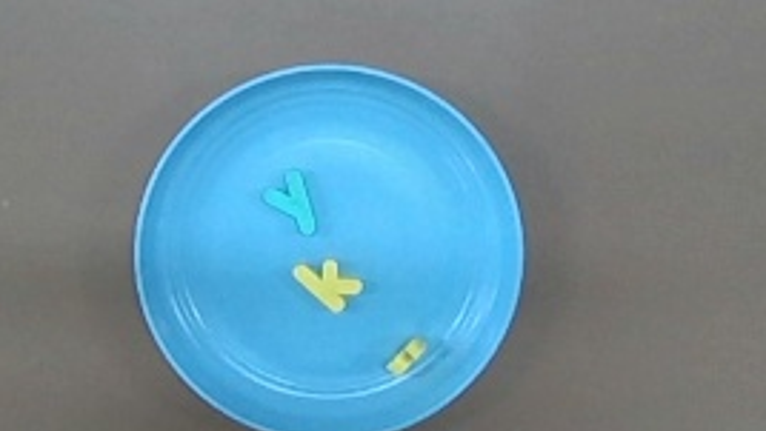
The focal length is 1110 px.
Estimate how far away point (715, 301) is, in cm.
60.2
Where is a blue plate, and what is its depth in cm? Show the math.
Location: (227, 309)
Edges: (135, 255), (524, 255)
Span in pixels = 524 - 135 = 389 px
True span ≈ 19.8 cm
Distance = focal length · true span / span in pixels = 1110 · 19.8 / 389 = 56.5 cm
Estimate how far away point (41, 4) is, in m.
0.558
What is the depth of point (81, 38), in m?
0.562
